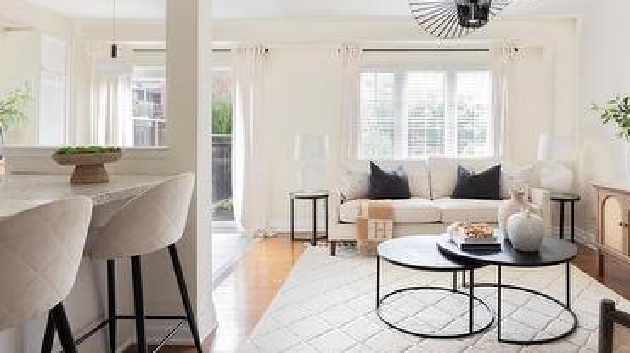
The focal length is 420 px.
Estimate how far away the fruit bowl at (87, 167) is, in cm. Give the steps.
Edges: (52, 156), (121, 155)
Real span ≈ 32.3 cm
Span in the image = √((121 − 52)² + (156 − 155)²) = 69 px
Depth = focal length × real span ÷ span in the image = 420 × 32.3 ÷ 69 = 196.6 cm
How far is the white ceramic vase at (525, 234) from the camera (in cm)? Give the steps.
Edges: (524, 210), (524, 252)
Real span ≈ 24.5 cm
Span in the image = 252 − 210 = 42 px
Depth = focal length × real span ÷ span in the image = 420 × 24.5 ÷ 42 = 245.0 cm
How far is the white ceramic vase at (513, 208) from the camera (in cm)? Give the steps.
Edges: (527, 192), (498, 225)
Real span ≈ 28.3 cm
Span in the image = √((527 − 498)² + (225 − 192)²) = 44 px
Depth = focal length × real span ÷ span in the image = 420 × 28.3 ÷ 44 = 270.1 cm
